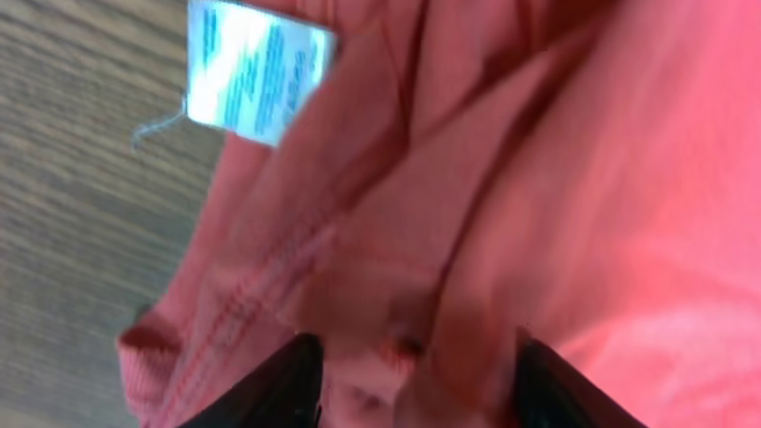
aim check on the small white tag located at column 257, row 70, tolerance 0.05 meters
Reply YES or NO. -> NO
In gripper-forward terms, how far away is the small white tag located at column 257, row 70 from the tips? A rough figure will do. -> 4 centimeters
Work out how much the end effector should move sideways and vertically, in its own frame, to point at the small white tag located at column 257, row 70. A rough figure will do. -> left 4 centimeters; up 5 centimeters
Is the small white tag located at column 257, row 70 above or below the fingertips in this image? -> above
